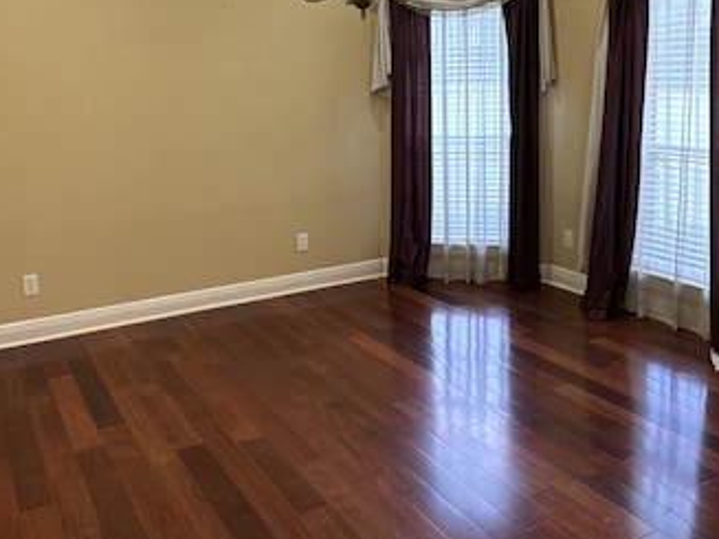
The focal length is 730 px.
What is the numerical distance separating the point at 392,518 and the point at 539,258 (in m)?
2.78

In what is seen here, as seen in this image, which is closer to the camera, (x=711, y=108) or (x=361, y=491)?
(x=361, y=491)

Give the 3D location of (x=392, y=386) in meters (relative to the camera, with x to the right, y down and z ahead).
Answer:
(0.15, 0.53, 3.59)

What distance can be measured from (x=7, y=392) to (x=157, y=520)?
1419 mm

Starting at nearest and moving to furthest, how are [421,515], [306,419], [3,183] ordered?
[421,515] → [306,419] → [3,183]

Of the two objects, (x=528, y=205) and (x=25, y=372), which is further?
(x=528, y=205)

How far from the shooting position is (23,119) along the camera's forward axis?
390 cm

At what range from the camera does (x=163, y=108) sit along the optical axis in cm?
427

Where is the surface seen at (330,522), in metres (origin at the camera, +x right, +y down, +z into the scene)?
(-0.10, 0.83, 2.58)

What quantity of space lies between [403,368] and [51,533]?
5.89 feet

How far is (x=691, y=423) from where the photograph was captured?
126 inches

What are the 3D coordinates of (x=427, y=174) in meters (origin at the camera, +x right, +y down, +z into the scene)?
(0.46, -0.65, 4.93)

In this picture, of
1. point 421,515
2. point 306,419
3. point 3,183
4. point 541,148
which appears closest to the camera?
point 421,515

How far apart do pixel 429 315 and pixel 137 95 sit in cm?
218

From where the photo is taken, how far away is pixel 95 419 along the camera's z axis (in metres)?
3.31

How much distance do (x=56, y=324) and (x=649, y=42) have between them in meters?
3.72

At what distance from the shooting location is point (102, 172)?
4182mm

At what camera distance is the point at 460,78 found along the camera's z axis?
4.75 metres

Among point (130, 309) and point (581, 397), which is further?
point (130, 309)

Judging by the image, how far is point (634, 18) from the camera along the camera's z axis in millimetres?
3971

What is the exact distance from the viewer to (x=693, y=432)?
314 cm

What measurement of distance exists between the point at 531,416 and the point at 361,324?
1375 mm

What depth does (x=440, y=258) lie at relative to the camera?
5.15 meters
